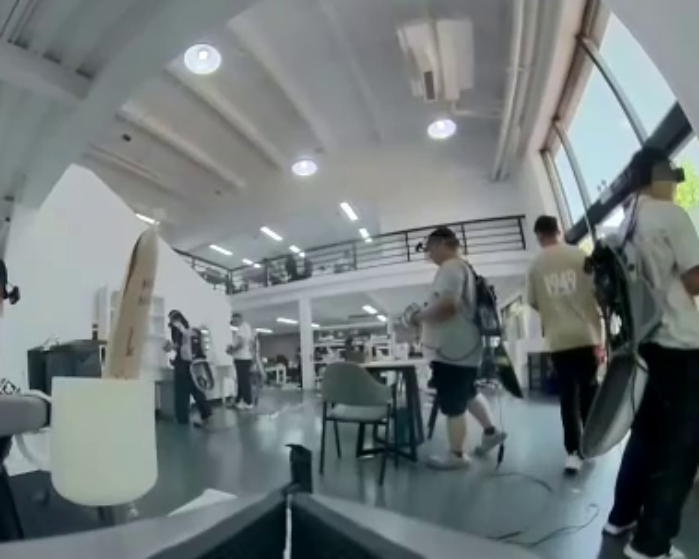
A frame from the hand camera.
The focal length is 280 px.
the cup located at <106, 436> observed depth (cm) = 13
real distance the point at <244, 137> to the point at <216, 107> (cm) = 124
farthest of the point at <436, 314> and the point at <244, 137> = point at <244, 137>
farther from camera (the point at <216, 107> vs the point at <506, 305>) = point at <506, 305>
camera range to the point at <391, 227> (cm) = 702
